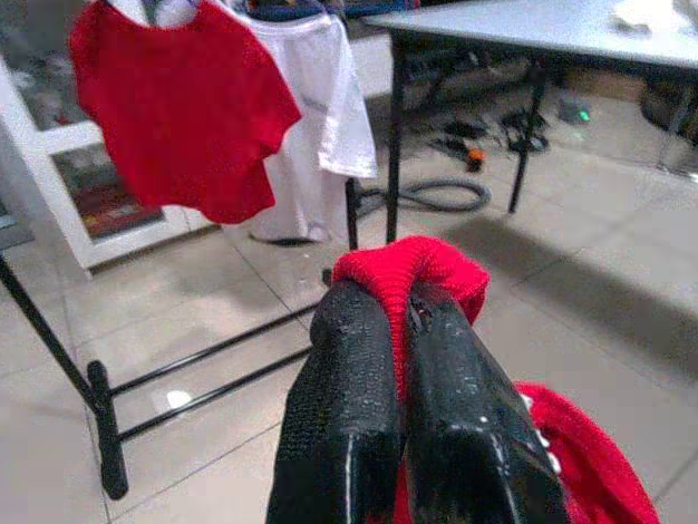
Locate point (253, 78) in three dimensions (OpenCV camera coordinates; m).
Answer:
(-0.151, -0.290, 0.715)

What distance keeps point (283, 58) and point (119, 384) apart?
0.791 m

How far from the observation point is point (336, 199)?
35.56 inches

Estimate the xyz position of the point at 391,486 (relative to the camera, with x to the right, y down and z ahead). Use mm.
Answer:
(6, 30, 60)

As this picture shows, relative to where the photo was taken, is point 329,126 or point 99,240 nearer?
point 329,126

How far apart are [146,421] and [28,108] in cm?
82.6

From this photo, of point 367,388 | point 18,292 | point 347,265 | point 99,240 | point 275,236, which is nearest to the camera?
point 367,388

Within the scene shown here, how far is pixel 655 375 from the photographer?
95.7 centimetres

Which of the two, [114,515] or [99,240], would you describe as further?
[99,240]

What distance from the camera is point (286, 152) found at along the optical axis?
0.859 meters

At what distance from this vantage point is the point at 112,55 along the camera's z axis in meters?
0.733

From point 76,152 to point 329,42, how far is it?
84.1 centimetres

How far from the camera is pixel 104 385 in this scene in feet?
3.288

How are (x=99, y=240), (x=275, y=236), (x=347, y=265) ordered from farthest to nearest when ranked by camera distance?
(x=99, y=240) → (x=275, y=236) → (x=347, y=265)

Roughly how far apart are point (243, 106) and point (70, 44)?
0.299 meters

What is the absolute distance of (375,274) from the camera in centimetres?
8.0

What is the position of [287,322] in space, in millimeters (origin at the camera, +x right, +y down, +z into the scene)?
(-158, 155, 1152)

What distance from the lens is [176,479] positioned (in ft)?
2.792

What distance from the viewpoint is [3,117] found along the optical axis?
3.515 ft

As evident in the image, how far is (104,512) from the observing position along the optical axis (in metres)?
0.812

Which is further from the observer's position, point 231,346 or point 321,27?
point 231,346

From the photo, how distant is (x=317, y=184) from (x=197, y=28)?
0.331m
